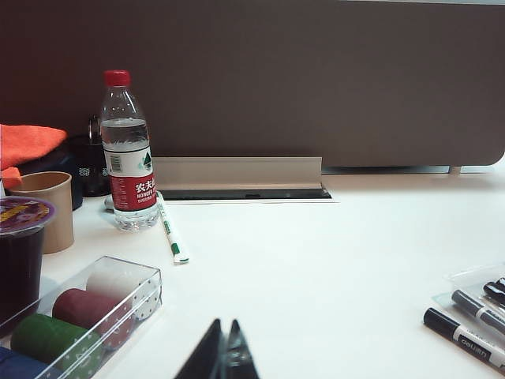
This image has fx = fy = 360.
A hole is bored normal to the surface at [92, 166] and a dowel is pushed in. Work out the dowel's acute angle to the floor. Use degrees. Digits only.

5

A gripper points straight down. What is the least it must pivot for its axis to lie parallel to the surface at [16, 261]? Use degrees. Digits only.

12

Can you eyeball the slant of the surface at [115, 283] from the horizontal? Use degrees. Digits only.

11

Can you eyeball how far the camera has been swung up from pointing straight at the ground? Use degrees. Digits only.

69

